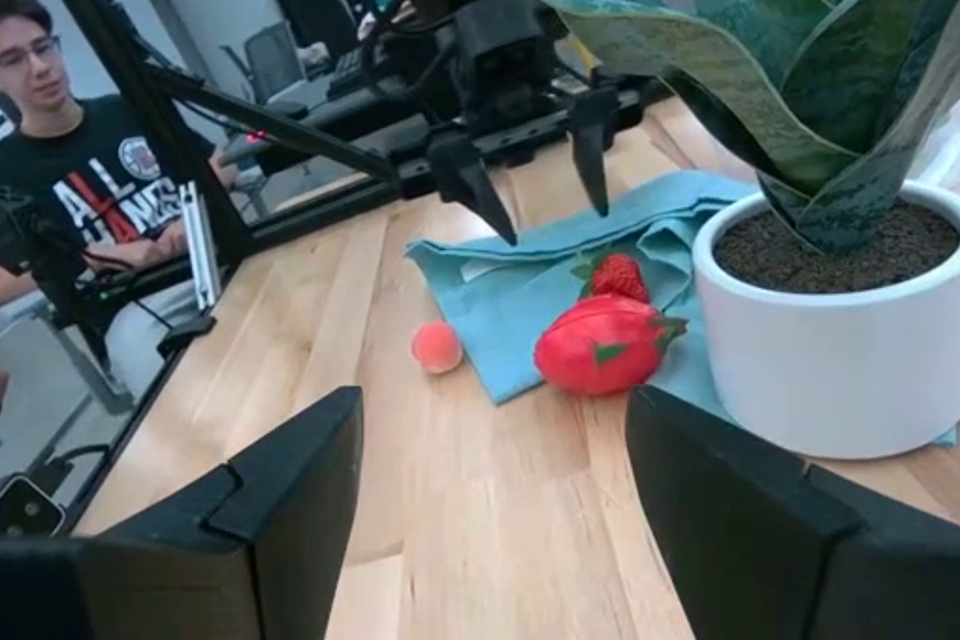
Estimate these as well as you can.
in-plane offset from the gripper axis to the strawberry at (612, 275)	90 millimeters right, then 57 millimeters down.
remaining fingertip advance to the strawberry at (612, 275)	251 millimeters.
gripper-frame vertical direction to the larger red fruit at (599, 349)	Down.
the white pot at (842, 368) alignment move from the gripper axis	128 millimeters right, then 39 millimeters down.
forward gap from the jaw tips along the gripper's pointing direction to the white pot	94 millimeters.
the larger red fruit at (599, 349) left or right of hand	Right.
